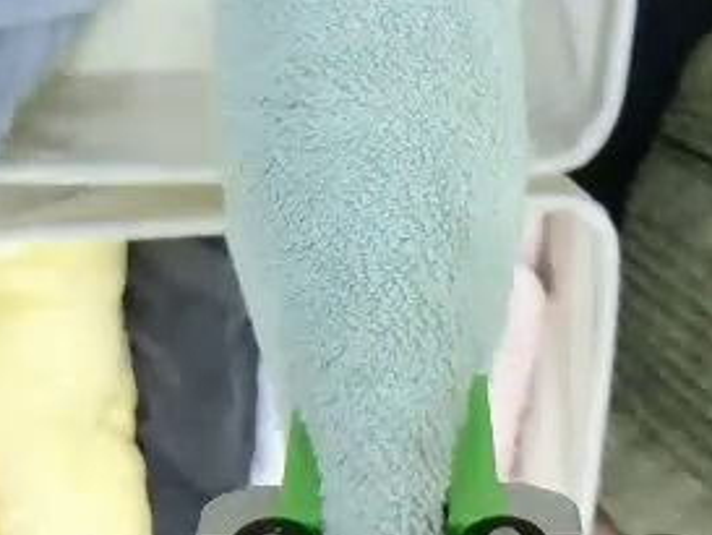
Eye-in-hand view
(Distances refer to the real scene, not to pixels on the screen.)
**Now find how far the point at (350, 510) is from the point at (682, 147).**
46.0cm

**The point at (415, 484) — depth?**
11.9cm

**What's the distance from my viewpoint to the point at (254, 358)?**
45.1cm

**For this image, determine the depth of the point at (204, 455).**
45.9cm

